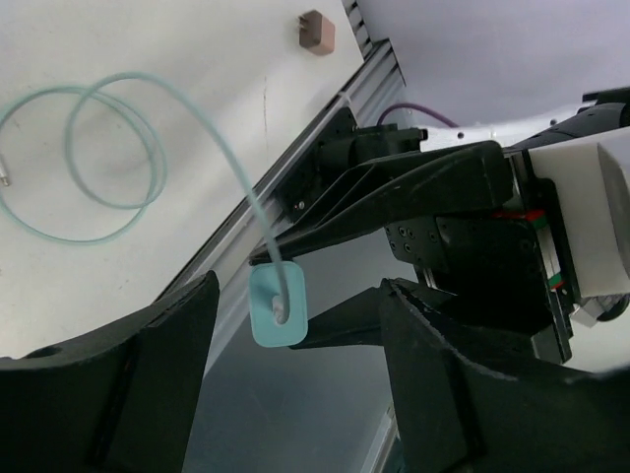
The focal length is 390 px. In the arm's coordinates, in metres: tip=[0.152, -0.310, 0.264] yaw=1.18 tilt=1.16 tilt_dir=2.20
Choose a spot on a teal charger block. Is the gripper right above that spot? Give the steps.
Teal charger block: pixel (272, 334)
Going straight down, the gripper lands at: (68, 260)
Offset right in the picture ≈ 0.022 m
Offset up in the picture ≈ -0.029 m
Picture right, in the arm's axes = (cos(yaw), sin(yaw)) = (cos(1.18), sin(1.18)) = (0.381, 0.925)
Picture up, in the arm's axes = (-sin(yaw), cos(yaw)) = (-0.925, 0.381)
Move = offset right * picture right + offset up * picture up = 0.022 * (0.381, 0.925) + (-0.029) * (-0.925, 0.381) = (0.035, 0.009) m
Goal = tip + move = (0.152, -0.310) + (0.035, 0.009) = (0.187, -0.301) m
Distance to move = sqrt(0.035^2 + 0.009^2) = 0.036 m
Lined up (within 0.02 m)? 0.036 >= 0.02, so no
